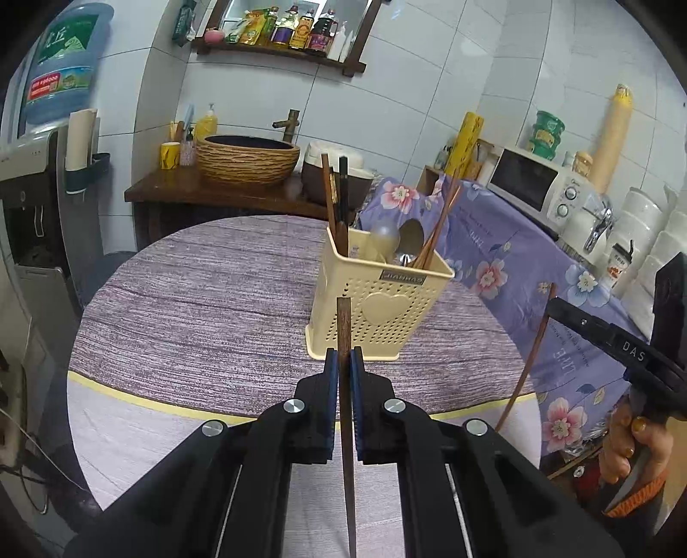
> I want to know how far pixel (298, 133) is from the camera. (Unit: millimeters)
1032
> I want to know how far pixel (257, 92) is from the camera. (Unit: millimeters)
856
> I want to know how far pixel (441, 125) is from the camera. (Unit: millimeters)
1139
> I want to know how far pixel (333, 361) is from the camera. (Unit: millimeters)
107
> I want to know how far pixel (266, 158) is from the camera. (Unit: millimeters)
706
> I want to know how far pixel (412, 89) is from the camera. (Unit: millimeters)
991
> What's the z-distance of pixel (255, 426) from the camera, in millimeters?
66
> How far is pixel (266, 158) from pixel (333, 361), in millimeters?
770
